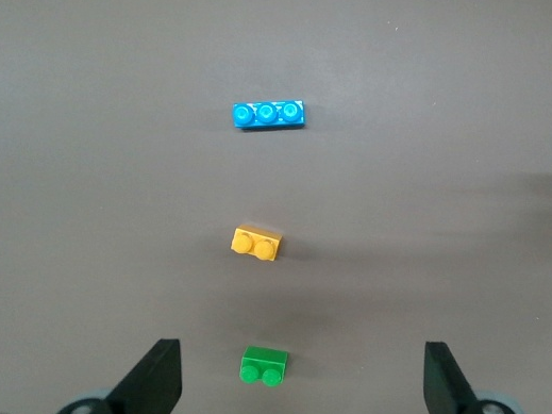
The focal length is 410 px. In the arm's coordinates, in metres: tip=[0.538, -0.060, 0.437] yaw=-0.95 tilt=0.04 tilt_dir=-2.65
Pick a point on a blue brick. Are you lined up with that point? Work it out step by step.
Blue brick: pixel (269, 115)
Where the gripper would land: (325, 199)
Error right in the image ≈ -0.071 m
Error up in the image ≈ 0.119 m
Image right, in the arm's axes = (cos(yaw), sin(yaw)) = (cos(-0.95), sin(-0.95)) = (0.582, -0.813)
Image up, in the arm's axes = (-sin(yaw), cos(yaw)) = (0.813, 0.582)
Move = error right · image right + error up · image up = -0.071 · (0.582, -0.813) + 0.119 · (0.813, 0.582) = (0.055, 0.127) m
Goal = tip + move = (0.538, -0.060) + (0.055, 0.127) = (0.593, 0.067) m
Length of the move = √(0.055² + 0.127²) = 0.138 m
Lined up (within 0.02 m)? 0.138 ≥ 0.02, so no
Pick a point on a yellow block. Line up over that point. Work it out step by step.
Yellow block: pixel (255, 243)
Where the gripper would land: (325, 199)
Error right in the image ≈ -0.096 m
Error up in the image ≈ -0.053 m
Image right, in the arm's axes = (cos(yaw), sin(yaw)) = (cos(-0.95), sin(-0.95)) = (0.582, -0.813)
Image up, in the arm's axes = (-sin(yaw), cos(yaw)) = (0.813, 0.582)
Move = error right · image right + error up · image up = -0.096 · (0.582, -0.813) + (-0.053) · (0.813, 0.582) = (-0.099, 0.047) m
Goal = tip + move = (0.538, -0.060) + (-0.099, 0.047) = (0.439, -0.013) m
Length of the move = √((-0.099)² + 0.047²) = 0.110 m
Lined up before the move (within 0.02 m)? 0.110 ≥ 0.02, so no
